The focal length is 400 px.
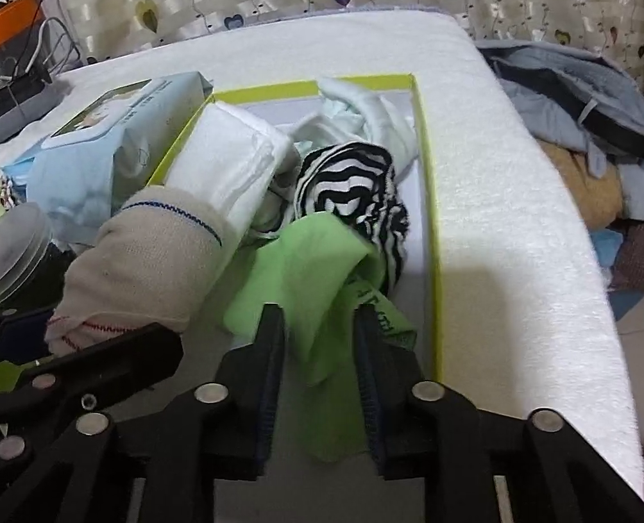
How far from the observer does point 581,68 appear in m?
0.465

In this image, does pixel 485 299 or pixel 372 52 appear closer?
pixel 485 299

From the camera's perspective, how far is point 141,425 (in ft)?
0.244

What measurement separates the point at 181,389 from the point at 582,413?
16.7 centimetres

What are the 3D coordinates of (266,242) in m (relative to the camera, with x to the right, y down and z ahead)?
(-0.024, -0.008, 0.171)

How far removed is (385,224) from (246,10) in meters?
0.640

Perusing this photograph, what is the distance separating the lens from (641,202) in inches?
16.78

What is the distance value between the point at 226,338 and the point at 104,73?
1.730 ft

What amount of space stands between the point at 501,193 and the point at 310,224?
119mm

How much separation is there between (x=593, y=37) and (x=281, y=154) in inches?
30.30

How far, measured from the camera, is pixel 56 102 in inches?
18.17

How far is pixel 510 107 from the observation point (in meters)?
0.260

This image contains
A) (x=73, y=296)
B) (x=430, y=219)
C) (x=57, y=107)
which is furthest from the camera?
(x=57, y=107)

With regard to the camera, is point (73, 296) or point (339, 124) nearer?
point (73, 296)

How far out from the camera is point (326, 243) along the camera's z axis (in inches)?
5.57

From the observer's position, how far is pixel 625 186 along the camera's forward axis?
432 millimetres

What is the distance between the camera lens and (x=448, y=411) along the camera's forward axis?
2.95 inches

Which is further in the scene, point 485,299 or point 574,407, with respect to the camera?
point 485,299

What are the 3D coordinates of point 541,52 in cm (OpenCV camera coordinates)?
(35.0, -31.6, 48.6)

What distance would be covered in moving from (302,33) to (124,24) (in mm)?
415

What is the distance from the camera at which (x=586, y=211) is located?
1.506 feet

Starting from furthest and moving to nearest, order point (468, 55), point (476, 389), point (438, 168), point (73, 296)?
point (468, 55)
point (438, 168)
point (476, 389)
point (73, 296)

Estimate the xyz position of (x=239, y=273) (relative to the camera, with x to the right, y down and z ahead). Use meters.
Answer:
(-0.036, 0.006, 0.171)
